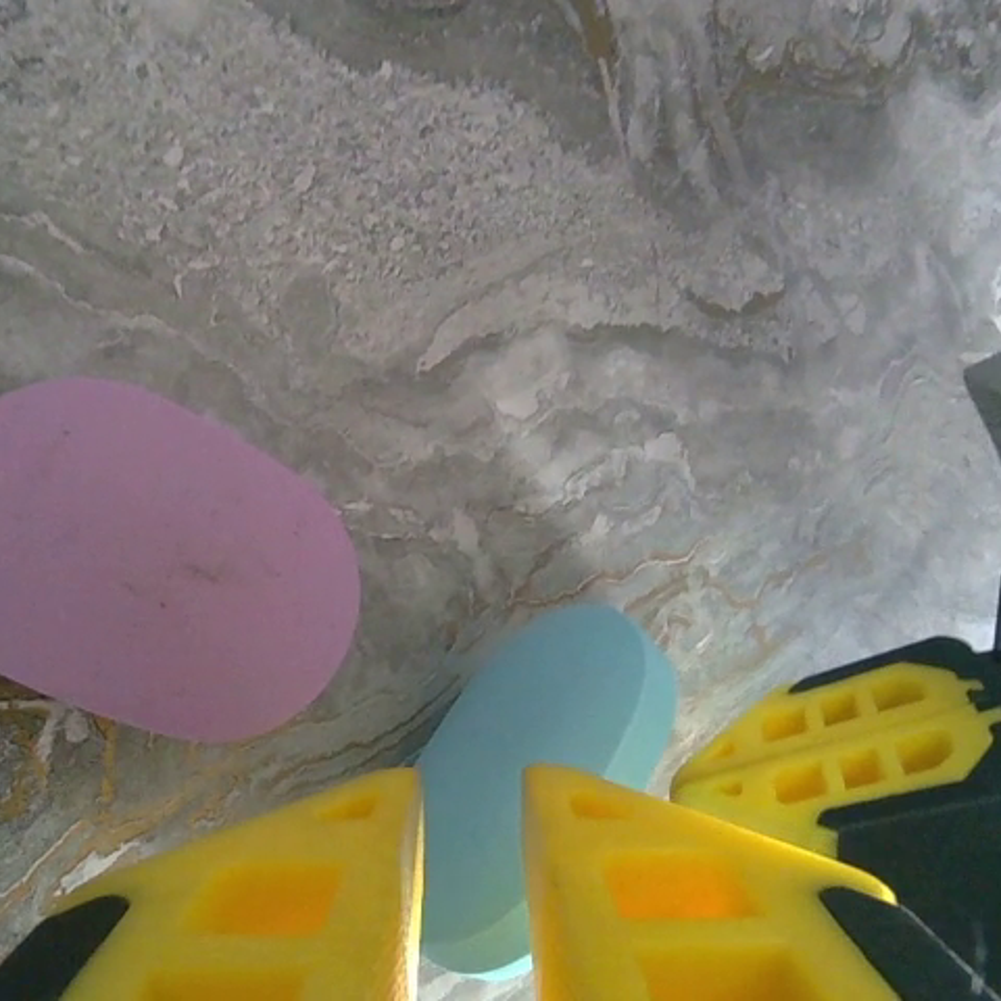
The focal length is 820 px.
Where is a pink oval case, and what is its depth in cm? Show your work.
Position in the image: (115, 553)
Endpoints: (71, 703), (199, 416)
Apparent size = √((199 − 71)² + (703 − 416)²) = 314 px
True size ≈ 4.0 cm
Distance from the camera = focal length × true size ÷ apparent size = 820 × 4.0 ÷ 314 = 10.4 cm
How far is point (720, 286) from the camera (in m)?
0.21
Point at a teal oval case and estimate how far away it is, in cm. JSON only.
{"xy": [578, 689], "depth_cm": 12.6}
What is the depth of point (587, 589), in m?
0.18
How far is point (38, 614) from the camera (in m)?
0.10
